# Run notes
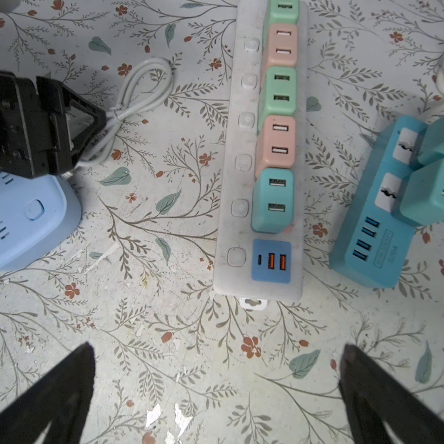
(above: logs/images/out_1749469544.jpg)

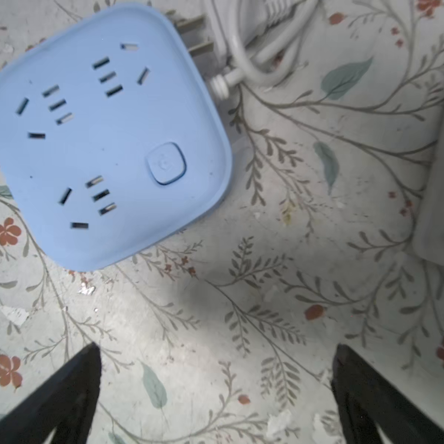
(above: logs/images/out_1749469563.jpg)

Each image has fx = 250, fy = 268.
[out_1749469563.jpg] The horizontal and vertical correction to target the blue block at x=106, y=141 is 4.8 cm to the left and 6.5 cm up.
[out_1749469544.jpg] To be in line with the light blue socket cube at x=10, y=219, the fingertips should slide 18.6 cm to the left.
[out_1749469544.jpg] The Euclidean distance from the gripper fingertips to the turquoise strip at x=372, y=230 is 19.5 cm.
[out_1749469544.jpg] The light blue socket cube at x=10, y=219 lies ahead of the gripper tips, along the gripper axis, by 14.2 cm.
